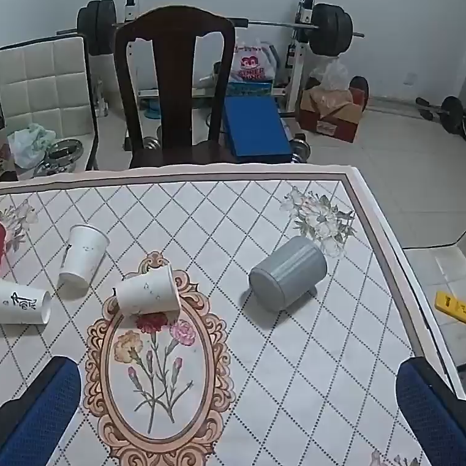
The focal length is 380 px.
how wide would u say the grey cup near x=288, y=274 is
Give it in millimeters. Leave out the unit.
79
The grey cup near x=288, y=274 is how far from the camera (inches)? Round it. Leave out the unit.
21
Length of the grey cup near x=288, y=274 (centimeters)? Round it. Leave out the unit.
12
